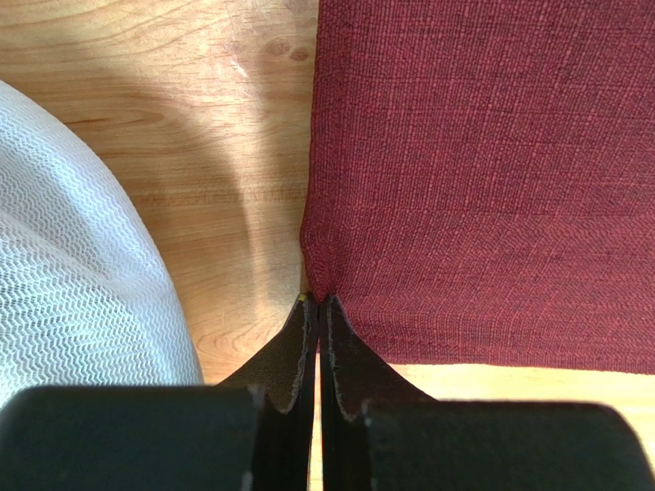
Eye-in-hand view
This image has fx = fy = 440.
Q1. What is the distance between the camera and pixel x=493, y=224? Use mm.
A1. around 136 millimetres

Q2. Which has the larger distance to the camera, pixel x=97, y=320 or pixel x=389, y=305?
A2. pixel x=389, y=305

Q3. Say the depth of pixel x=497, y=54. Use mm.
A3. around 109 millimetres

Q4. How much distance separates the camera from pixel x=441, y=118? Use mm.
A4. around 118 millimetres

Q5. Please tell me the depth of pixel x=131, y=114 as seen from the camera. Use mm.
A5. around 118 millimetres

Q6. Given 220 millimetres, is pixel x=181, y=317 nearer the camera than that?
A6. yes

